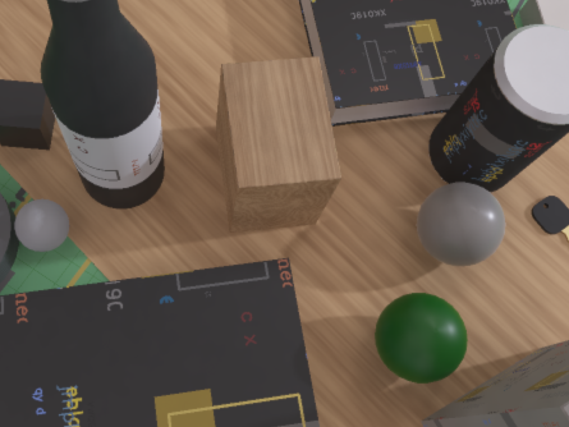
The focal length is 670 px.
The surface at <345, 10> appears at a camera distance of 509 mm.
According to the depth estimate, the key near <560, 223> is 505 mm from the camera.
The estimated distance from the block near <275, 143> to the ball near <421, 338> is 145 mm.
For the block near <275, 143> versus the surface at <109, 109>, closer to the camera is the surface at <109, 109>.
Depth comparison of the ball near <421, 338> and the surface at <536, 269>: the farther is the surface at <536, 269>.
